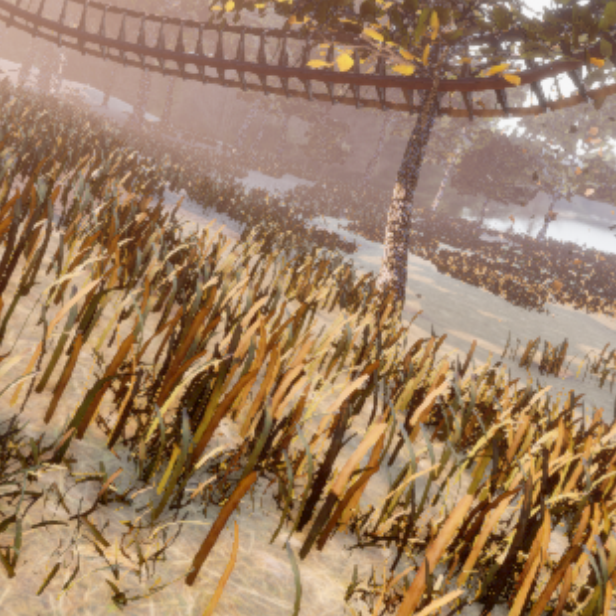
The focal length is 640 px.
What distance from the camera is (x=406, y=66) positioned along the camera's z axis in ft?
56.3

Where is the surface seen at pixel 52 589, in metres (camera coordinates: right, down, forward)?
(-1.40, 1.49, 3.56)

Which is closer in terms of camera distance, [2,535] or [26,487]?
[2,535]

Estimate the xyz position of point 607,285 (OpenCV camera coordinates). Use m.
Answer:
(18.49, -2.02, 44.48)

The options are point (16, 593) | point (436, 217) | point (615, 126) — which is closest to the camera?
point (16, 593)

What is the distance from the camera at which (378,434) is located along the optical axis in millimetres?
5206

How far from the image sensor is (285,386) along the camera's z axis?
6336mm

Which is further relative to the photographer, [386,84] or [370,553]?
[386,84]

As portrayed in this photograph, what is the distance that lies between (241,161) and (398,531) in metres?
67.7

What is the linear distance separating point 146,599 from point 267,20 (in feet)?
237

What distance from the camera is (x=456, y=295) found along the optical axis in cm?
2941

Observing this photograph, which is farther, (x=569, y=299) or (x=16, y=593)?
(x=569, y=299)

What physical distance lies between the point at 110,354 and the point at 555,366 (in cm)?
1770

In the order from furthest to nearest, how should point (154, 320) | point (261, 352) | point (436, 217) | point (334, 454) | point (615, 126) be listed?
point (615, 126)
point (436, 217)
point (154, 320)
point (261, 352)
point (334, 454)

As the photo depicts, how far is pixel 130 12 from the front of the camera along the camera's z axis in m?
22.8

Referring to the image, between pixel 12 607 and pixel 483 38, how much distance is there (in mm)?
17991

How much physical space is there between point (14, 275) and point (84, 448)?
3531 millimetres

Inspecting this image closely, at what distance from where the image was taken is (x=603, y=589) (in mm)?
5849

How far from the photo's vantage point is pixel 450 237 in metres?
51.7

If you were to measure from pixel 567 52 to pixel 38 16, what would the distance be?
18850 mm

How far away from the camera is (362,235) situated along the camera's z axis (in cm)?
3910

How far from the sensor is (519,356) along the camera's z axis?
74.5 ft

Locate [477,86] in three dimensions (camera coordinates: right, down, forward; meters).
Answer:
(4.49, -6.07, 17.34)
